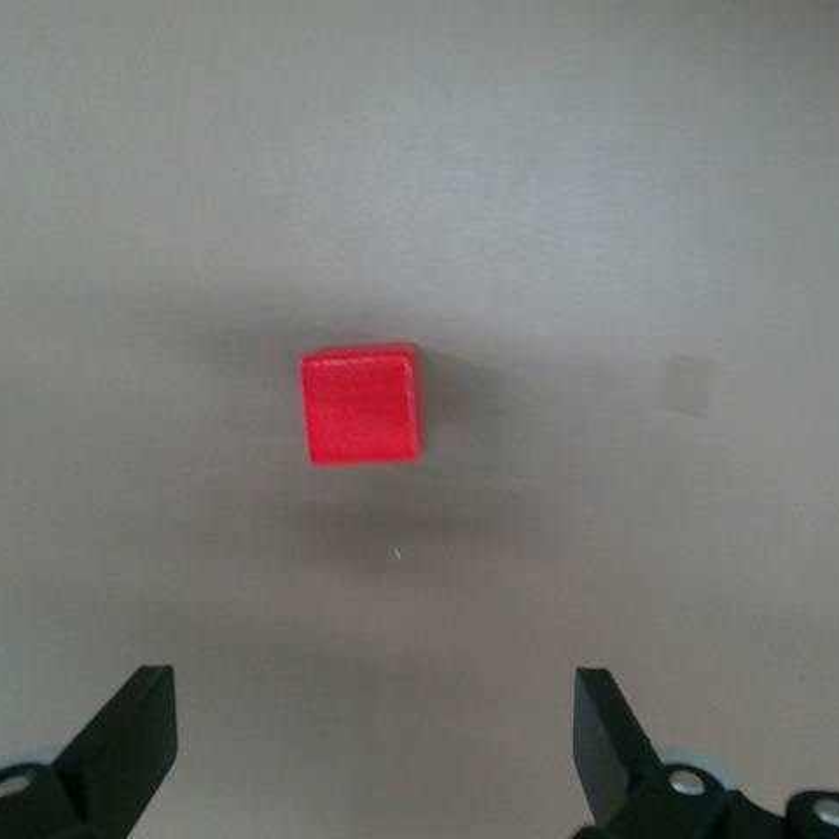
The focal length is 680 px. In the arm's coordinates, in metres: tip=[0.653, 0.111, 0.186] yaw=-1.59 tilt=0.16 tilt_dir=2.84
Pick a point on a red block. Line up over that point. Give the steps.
Red block: pixel (357, 388)
Where the gripper would land: (417, 452)
Gap right in the picture ≈ -0.025 m
Gap up in the picture ≈ 0.043 m
Picture right, in the arm's axes = (cos(yaw), sin(yaw)) = (cos(-1.59), sin(-1.59)) = (-0.019, -1.000)
Picture up, in the arm's axes = (-sin(yaw), cos(yaw)) = (1.000, -0.019)
Move = gap right × picture right + gap up × picture up = -0.025 × (-0.019, -1.000) + 0.043 × (1.000, -0.019) = (0.043, 0.024) m
Target = tip + move = (0.653, 0.111) + (0.043, 0.024) = (0.696, 0.135) m
Distance to move = √(0.043² + 0.024²) = 0.049 m
Lined up before moving (within 0.02 m)? 0.049 ≥ 0.02, so no
